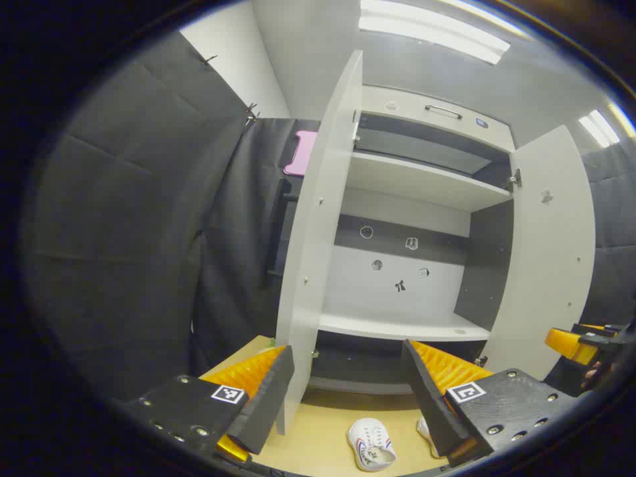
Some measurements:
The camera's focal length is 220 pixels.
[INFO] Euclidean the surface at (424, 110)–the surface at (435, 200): 35.0 centimeters
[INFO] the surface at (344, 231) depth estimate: 67.1 centimeters
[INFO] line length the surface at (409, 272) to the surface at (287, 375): 60.6 centimeters
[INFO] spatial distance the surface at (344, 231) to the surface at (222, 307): 58.0 centimeters
